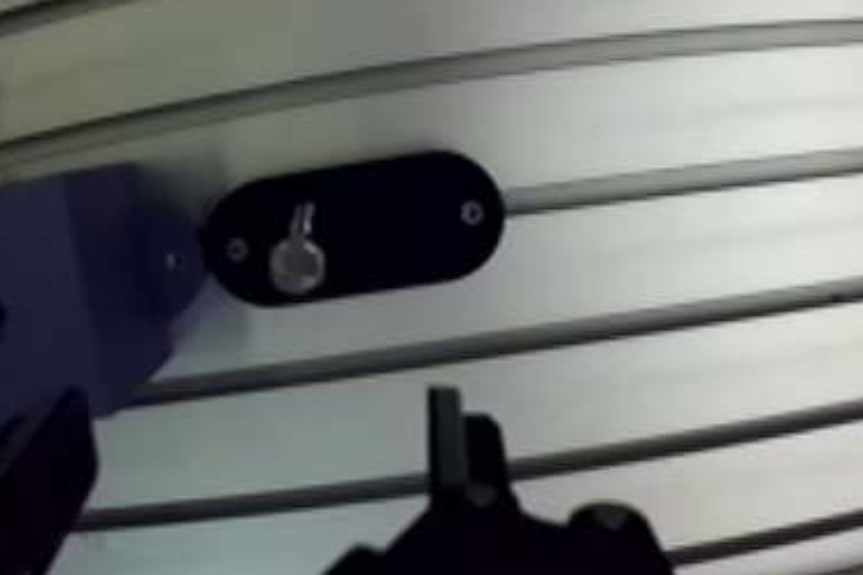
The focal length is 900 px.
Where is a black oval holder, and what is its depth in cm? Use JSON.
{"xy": [410, 210], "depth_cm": 30.3}
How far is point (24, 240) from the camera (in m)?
0.247
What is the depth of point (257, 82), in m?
0.305
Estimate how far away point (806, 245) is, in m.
0.315
